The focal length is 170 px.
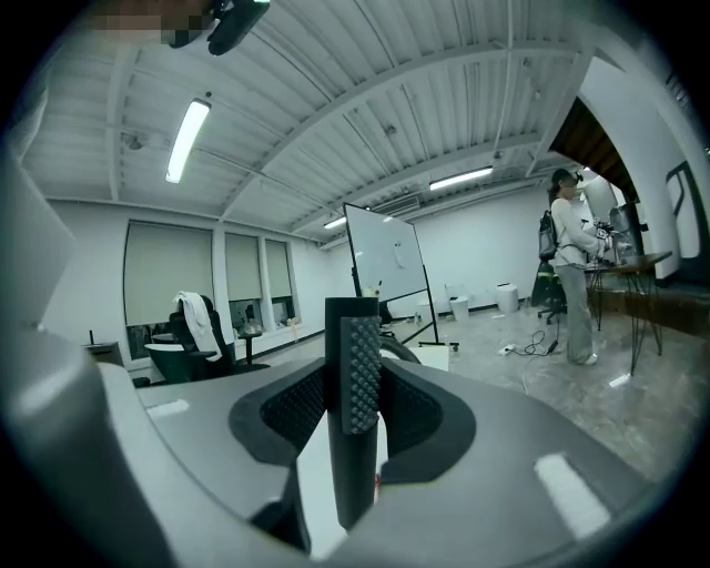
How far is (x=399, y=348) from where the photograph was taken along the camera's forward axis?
10.63 inches

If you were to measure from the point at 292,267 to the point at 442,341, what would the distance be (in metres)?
3.66

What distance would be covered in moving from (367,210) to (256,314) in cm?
329.2

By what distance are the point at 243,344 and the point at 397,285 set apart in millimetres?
3003

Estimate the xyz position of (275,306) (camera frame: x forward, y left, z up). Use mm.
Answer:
(3786, 1999, -688)

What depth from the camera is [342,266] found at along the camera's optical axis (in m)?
4.99

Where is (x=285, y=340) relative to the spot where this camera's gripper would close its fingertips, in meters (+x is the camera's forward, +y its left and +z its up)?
(3.374, 1.631, -1.336)

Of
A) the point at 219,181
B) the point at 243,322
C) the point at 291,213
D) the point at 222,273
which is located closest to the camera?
the point at 219,181

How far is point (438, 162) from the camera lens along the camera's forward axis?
2.32 m

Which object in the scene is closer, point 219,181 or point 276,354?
point 219,181

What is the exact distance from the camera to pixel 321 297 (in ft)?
15.39

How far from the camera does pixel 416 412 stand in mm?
68

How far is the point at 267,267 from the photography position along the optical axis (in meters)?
3.68

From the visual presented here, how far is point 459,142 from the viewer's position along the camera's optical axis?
1984 millimetres

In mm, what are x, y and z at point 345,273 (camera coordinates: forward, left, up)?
(4938, 387, 141)

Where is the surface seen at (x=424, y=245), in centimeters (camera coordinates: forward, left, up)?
(398.1, -162.6, 80.6)

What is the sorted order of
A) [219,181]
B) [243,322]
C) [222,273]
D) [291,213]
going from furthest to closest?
[291,213] → [243,322] → [222,273] → [219,181]

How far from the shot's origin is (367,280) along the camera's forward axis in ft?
4.41

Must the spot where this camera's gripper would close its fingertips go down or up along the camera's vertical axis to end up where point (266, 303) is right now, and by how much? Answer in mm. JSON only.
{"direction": "down", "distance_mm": 485}

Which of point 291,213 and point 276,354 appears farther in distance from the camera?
point 291,213

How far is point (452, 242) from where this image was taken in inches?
143.96

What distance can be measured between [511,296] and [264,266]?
16.690 feet

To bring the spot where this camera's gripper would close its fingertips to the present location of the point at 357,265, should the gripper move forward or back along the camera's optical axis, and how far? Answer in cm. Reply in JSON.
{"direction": "forward", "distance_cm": 119.3}

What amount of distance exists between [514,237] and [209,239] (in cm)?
635.4

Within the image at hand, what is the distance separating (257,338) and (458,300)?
4115mm

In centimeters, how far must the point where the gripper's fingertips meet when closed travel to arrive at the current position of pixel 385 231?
167.8

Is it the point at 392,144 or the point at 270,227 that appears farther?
the point at 270,227
